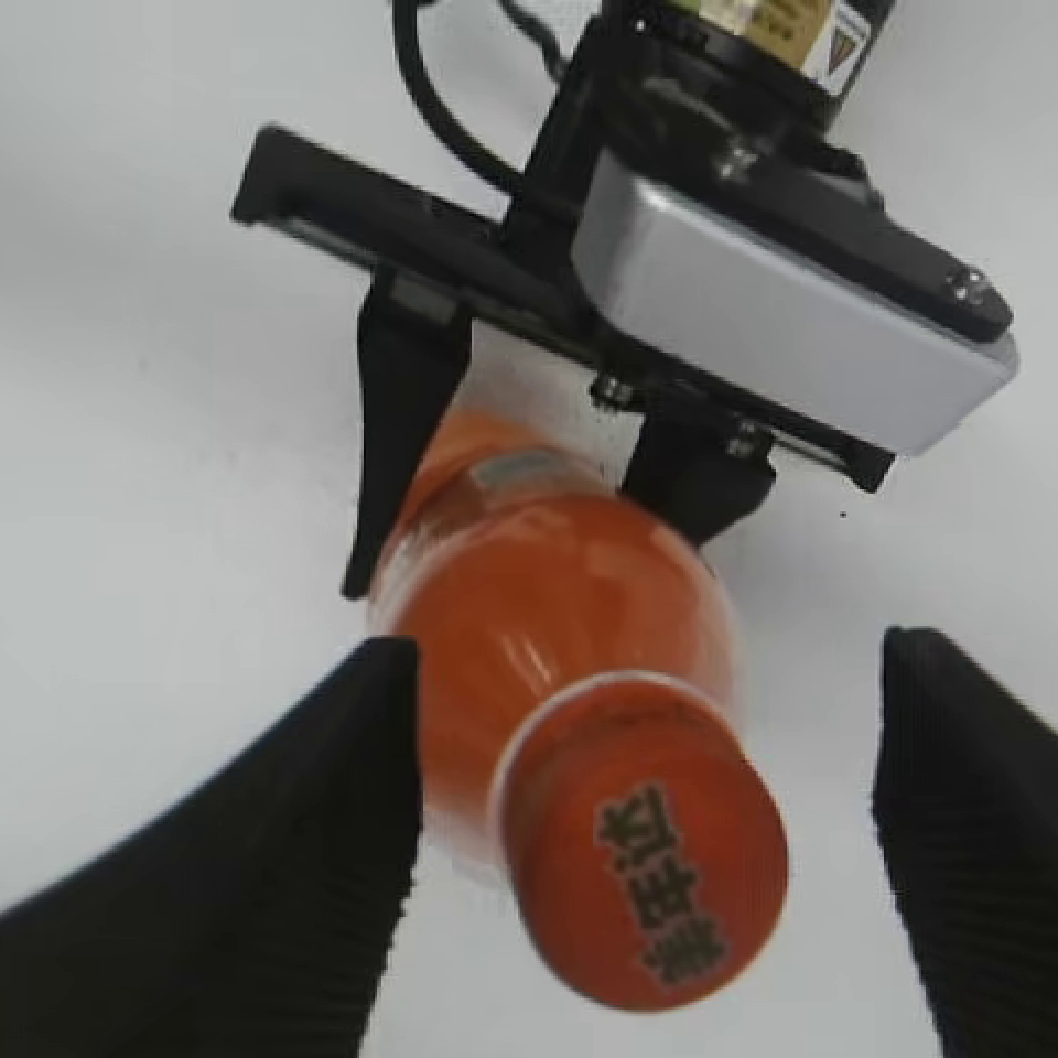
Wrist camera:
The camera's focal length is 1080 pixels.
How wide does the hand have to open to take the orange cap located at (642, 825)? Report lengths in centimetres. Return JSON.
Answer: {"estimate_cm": 2.7}
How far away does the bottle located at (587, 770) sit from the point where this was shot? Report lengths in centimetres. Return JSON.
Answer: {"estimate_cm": 10.8}
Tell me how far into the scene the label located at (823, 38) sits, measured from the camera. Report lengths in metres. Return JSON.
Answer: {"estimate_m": 0.205}
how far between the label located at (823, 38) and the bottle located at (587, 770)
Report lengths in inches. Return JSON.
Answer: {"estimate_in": 6.1}
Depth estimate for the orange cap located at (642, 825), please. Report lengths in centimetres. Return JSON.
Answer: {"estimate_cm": 10.7}
